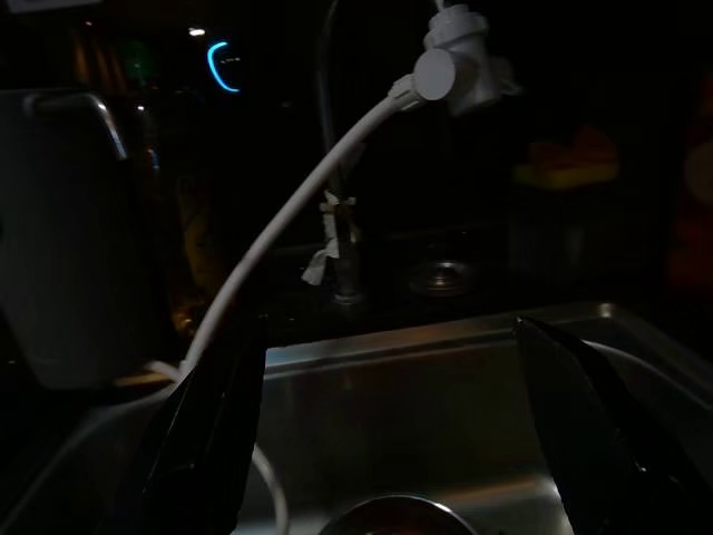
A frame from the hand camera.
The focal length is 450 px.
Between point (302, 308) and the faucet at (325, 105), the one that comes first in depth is the faucet at (325, 105).
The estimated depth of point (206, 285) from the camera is 17.0 inches.
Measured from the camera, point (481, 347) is 16.7 inches away.
